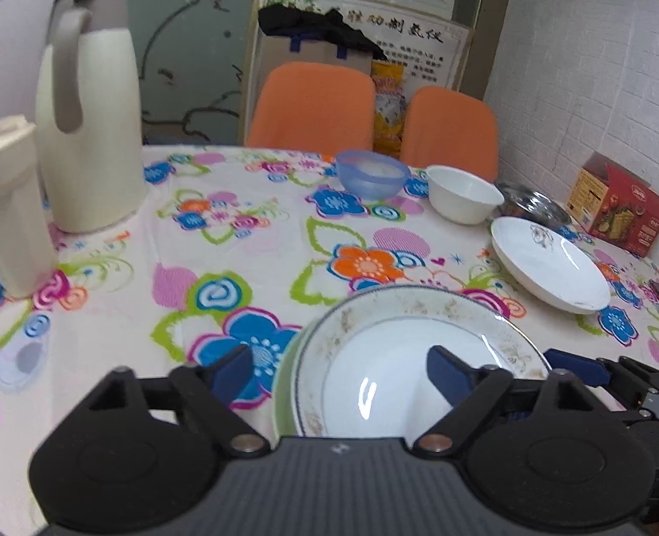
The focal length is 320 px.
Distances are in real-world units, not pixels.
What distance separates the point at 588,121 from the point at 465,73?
28.32 inches

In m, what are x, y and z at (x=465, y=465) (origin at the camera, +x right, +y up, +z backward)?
(0.027, -0.040, -0.051)

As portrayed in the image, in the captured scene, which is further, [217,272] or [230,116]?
[230,116]

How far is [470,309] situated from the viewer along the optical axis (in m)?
0.205

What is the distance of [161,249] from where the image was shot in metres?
0.274

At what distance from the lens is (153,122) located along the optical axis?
129.2cm

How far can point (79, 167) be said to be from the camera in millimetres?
231

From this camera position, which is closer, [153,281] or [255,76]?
[153,281]

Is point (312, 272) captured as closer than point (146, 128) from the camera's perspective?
Yes

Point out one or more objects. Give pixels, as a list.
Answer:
- gold-trimmed plate (411,356)

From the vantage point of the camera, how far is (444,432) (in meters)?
0.063

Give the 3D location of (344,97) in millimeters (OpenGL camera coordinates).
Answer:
(41, 496, -842)

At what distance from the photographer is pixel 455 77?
1.216 metres

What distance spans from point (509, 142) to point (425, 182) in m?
0.892

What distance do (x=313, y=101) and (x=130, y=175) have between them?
69.4cm

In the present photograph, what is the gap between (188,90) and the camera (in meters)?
1.229

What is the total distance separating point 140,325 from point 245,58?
4.490 feet

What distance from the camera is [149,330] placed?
0.659 feet
